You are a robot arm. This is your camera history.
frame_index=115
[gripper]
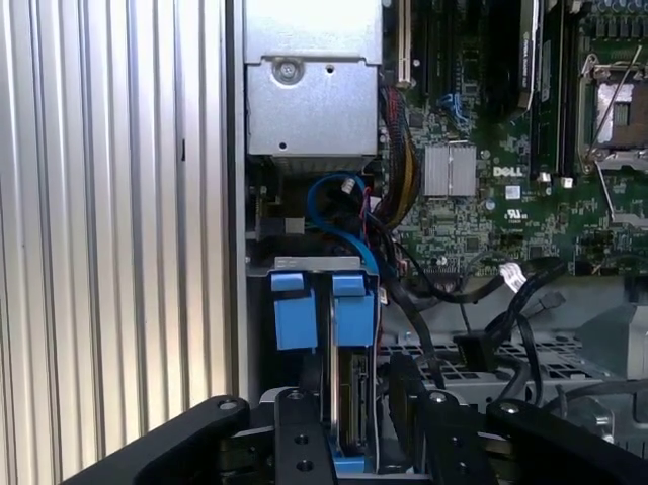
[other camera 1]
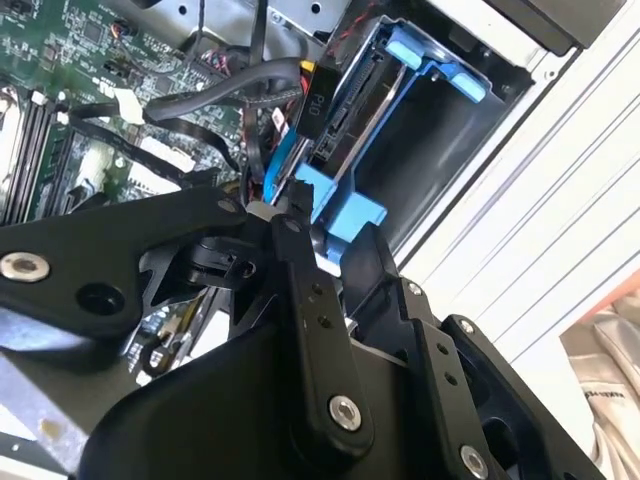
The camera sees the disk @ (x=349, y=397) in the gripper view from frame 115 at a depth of 217 millimeters.
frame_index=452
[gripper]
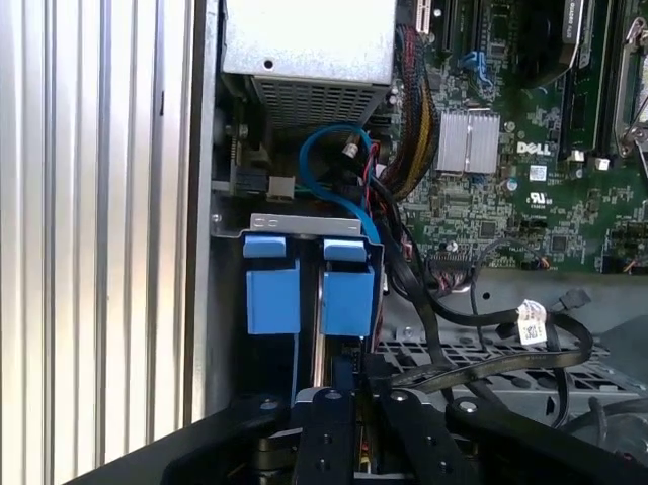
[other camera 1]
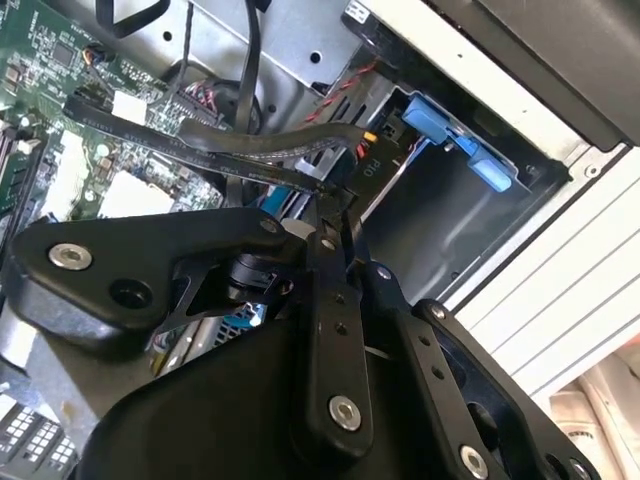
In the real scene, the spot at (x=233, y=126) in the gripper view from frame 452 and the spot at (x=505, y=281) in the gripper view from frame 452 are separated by 249 millimeters, point to point.
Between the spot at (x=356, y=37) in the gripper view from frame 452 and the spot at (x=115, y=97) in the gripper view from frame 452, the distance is 236 millimeters.
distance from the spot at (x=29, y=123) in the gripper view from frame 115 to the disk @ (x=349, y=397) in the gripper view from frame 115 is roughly 355 millimeters
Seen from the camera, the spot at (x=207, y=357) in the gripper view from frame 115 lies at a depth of 369 millimeters.
